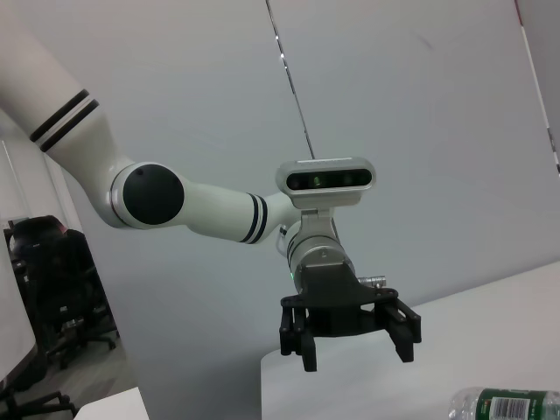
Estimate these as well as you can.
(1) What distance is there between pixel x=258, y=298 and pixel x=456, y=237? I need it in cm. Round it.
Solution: 36 centimeters.
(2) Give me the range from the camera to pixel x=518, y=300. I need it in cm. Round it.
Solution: 80 centimeters.
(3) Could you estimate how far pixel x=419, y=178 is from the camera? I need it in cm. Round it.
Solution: 90 centimeters.
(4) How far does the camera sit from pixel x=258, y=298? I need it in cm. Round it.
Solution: 90 centimeters.
